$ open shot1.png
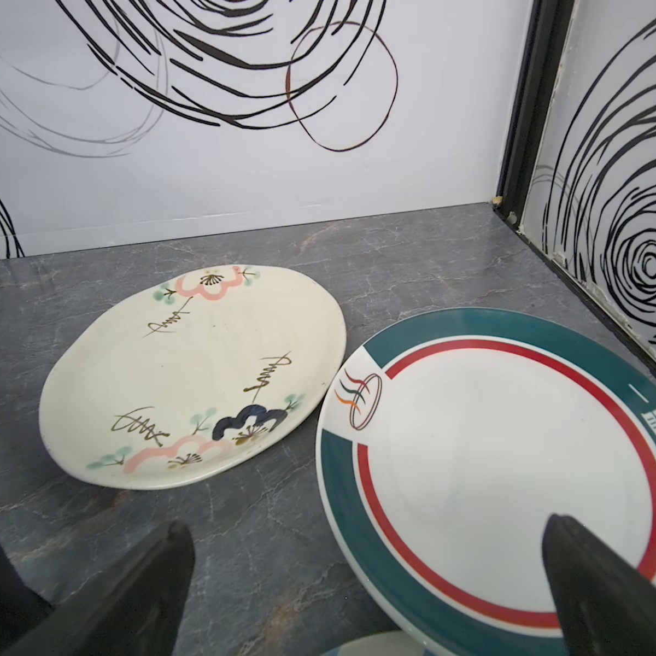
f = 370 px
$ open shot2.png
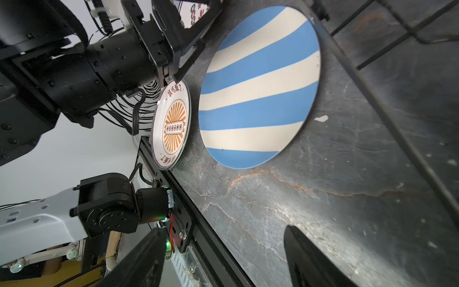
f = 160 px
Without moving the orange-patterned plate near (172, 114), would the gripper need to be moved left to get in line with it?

yep

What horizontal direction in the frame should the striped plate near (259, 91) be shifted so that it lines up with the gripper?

left

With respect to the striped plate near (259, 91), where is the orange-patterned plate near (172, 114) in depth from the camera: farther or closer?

farther

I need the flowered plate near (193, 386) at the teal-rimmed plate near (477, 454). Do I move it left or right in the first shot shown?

right

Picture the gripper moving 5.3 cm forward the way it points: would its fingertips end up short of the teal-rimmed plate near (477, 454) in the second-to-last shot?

yep

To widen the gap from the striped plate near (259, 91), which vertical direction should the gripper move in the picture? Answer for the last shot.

down

